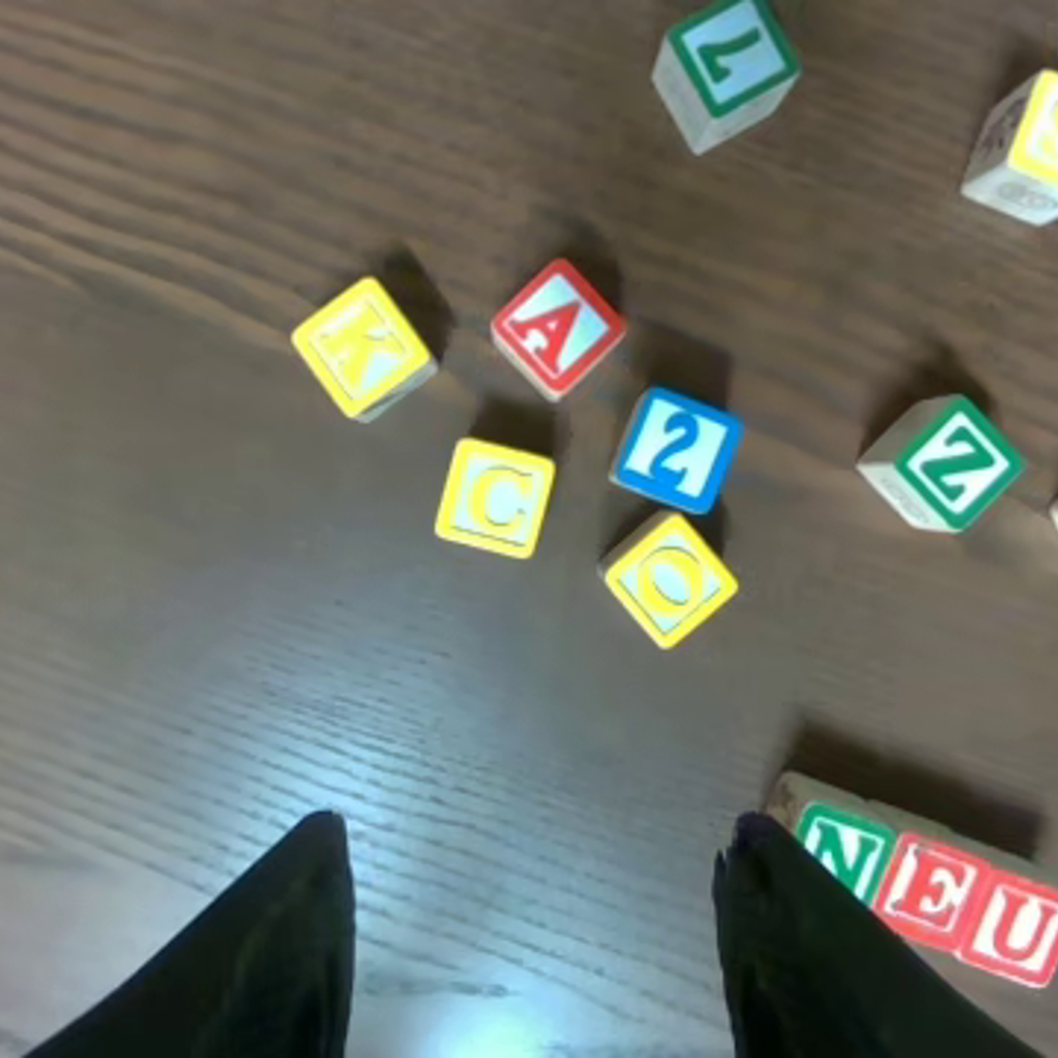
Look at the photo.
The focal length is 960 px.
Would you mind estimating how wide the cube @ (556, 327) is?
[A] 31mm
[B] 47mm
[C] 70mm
[A] 31mm
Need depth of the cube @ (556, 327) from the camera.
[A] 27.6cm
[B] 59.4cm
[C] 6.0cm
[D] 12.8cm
[A] 27.6cm
